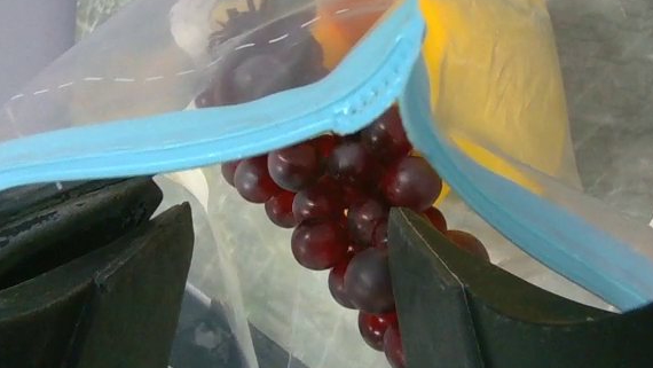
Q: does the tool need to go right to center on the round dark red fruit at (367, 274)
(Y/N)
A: Y
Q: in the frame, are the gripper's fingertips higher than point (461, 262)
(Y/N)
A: Y
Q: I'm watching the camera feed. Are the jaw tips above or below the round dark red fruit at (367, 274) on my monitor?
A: above
